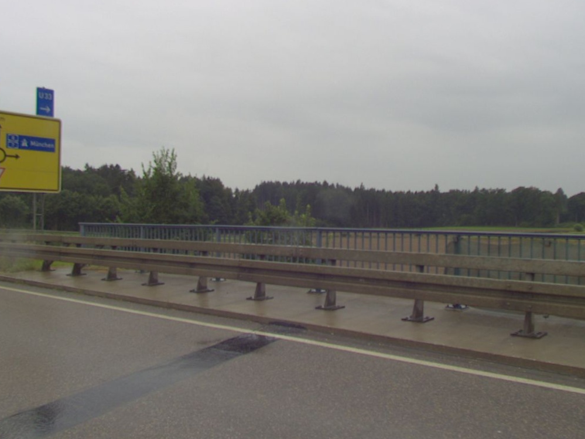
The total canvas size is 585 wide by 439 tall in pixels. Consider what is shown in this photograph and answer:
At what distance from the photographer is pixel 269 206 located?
59.4 ft

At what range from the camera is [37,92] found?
1880 centimetres

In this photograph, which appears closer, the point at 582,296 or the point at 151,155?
the point at 582,296

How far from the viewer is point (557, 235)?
23.0ft

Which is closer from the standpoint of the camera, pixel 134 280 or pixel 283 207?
pixel 134 280

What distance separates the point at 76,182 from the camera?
1917cm

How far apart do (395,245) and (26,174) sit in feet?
46.8

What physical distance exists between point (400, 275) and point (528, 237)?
5.24 feet

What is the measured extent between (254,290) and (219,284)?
1.16m

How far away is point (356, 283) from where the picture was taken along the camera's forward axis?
743 centimetres

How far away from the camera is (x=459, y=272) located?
7807 millimetres

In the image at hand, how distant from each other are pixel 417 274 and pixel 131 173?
745 inches

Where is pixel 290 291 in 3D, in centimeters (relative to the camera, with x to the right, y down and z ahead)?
(-5, 114, 966)

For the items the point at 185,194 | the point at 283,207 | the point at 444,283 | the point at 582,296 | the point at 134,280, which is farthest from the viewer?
the point at 185,194

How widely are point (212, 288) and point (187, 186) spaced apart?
1499cm

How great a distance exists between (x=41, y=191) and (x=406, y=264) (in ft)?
49.7

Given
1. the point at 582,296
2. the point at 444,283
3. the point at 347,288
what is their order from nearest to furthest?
the point at 582,296
the point at 444,283
the point at 347,288

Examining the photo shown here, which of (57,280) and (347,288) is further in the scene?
(57,280)

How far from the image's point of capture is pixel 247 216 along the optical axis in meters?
17.6

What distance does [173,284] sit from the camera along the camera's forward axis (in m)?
10.8

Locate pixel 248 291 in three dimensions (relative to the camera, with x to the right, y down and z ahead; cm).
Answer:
(-74, 116, 988)

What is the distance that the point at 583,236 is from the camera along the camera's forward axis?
22.3 ft

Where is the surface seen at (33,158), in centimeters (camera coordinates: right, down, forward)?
(-836, -192, 1869)
